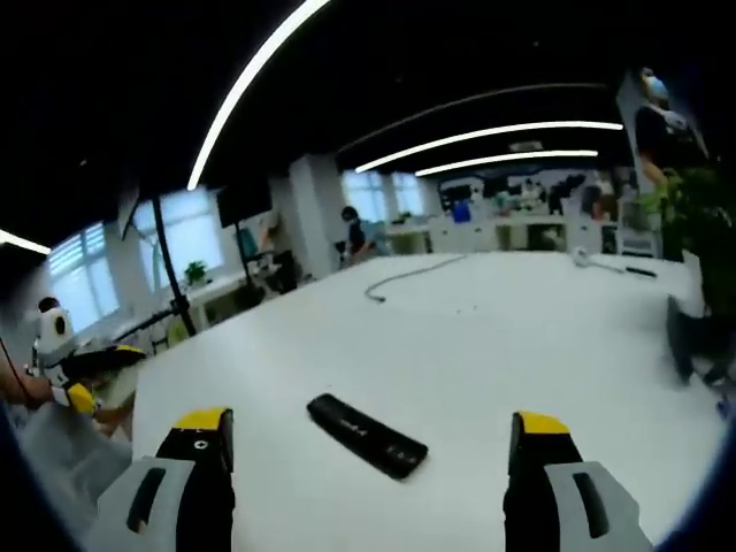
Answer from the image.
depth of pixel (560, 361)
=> around 232 mm
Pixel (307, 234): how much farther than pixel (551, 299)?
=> around 3627 mm
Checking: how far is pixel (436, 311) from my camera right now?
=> around 479 mm
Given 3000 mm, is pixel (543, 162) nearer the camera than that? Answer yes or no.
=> no
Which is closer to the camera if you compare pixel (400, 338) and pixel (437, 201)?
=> pixel (400, 338)
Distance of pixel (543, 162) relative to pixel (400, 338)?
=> around 5664 mm
